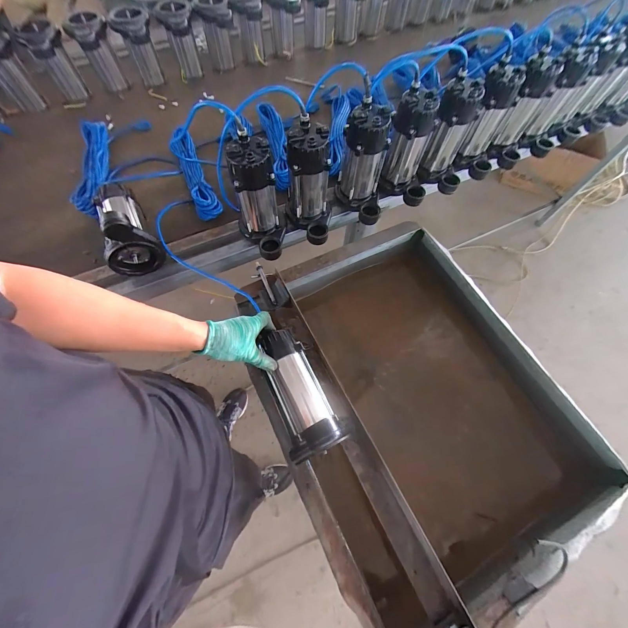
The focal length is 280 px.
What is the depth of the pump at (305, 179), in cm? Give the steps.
Opposite edges: (307, 114), (307, 238)
Physical span ≈ 29.9 cm
Span in pixels = 238 - 114 = 124 px
Distance from the camera = focal length · physical span / span in pixels = 280 · 29.9 / 124 = 67.5 cm
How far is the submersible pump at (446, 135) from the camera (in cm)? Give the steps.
Opposite edges: (466, 76), (433, 183)
Physical span ≈ 30.5 cm
Span in pixels = √((466 - 433)² + (183 - 76)²) = 112 px
Distance from the camera = focal length · physical span / span in pixels = 280 · 30.5 / 112 = 76.2 cm
